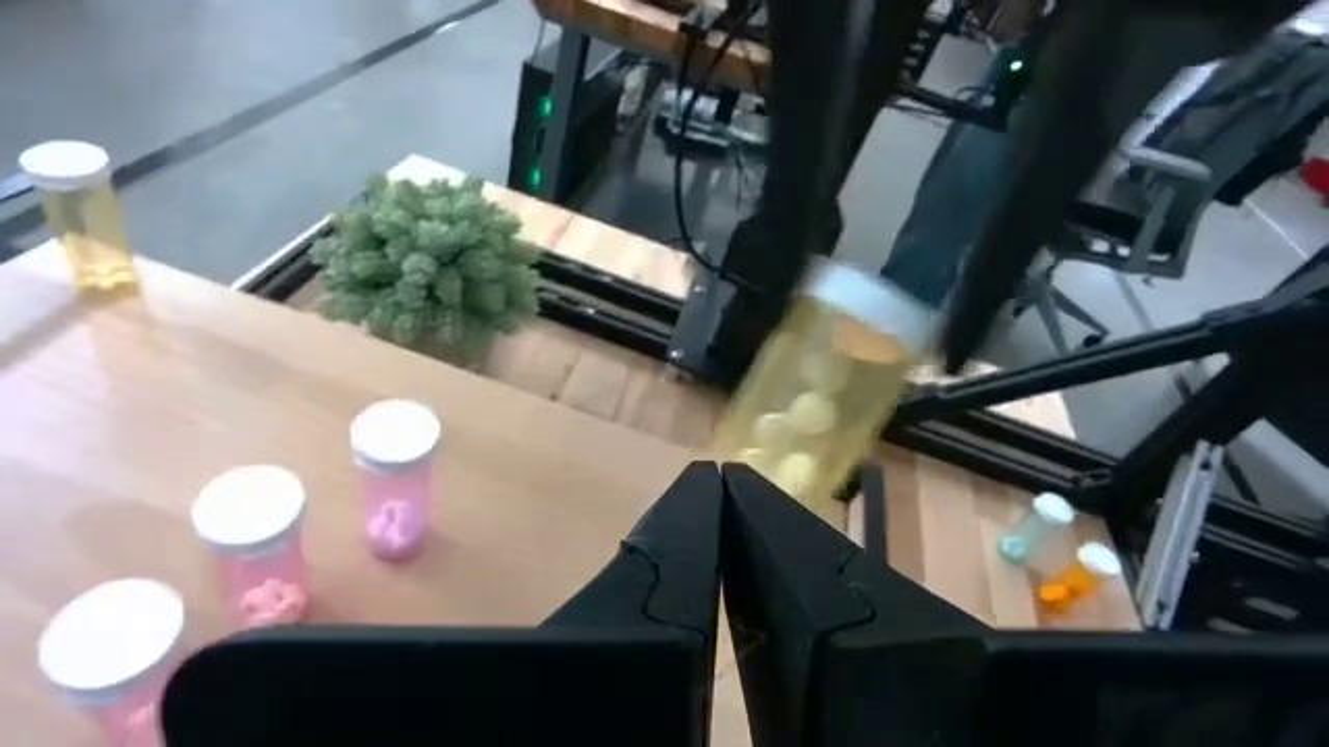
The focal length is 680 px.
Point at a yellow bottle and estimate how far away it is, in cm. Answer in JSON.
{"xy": [67, 164], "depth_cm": 26.5}
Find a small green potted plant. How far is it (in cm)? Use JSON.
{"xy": [422, 256], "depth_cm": 41.0}
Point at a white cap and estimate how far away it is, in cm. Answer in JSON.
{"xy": [113, 631], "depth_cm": 15.3}
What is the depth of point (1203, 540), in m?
0.595
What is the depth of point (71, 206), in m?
0.271
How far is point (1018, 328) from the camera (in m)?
2.527
